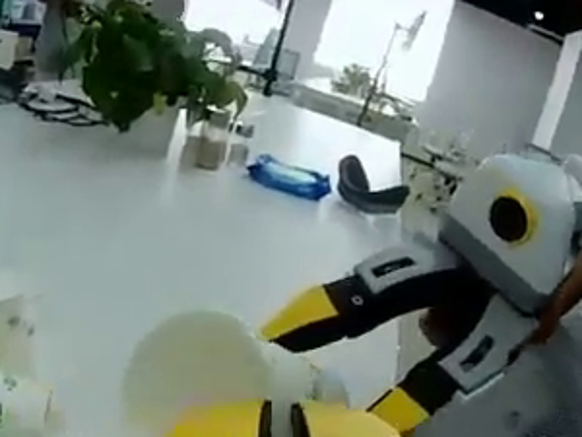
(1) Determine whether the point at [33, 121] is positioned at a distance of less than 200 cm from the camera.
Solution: yes
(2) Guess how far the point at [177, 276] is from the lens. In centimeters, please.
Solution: Close to 47.8 cm.
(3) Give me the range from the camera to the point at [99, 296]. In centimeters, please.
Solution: Depth: 39.9 cm.
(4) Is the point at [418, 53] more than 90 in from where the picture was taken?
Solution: yes
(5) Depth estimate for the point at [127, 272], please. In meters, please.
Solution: Roughly 0.450 m from the viewpoint.
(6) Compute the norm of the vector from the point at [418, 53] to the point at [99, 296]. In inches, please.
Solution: I'd say 225.5 in.
